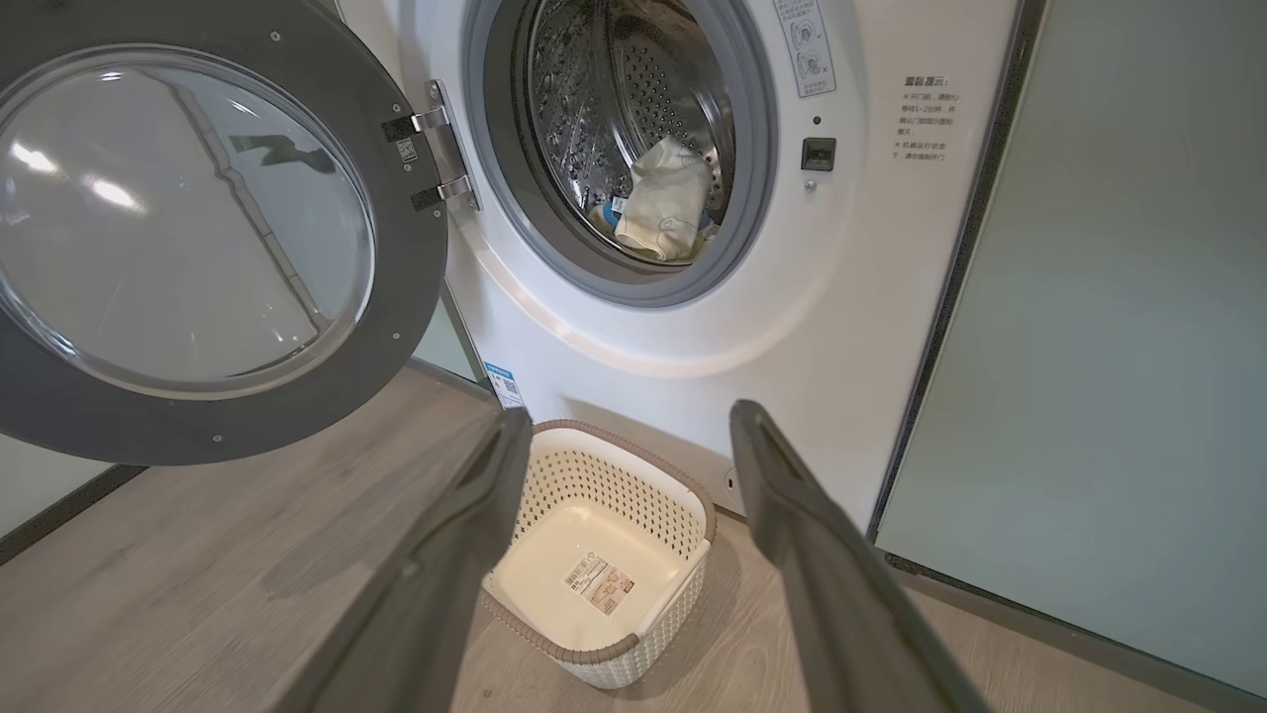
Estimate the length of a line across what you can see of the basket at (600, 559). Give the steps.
True span ~ 24.1 cm
Opposite edges: (565, 668), (638, 447)
Apparent span = sqrt((638 - 565)**2 + (668 - 447)**2) = 233 px
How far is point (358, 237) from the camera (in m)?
0.48
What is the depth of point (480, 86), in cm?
45.3
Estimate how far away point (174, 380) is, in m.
0.42
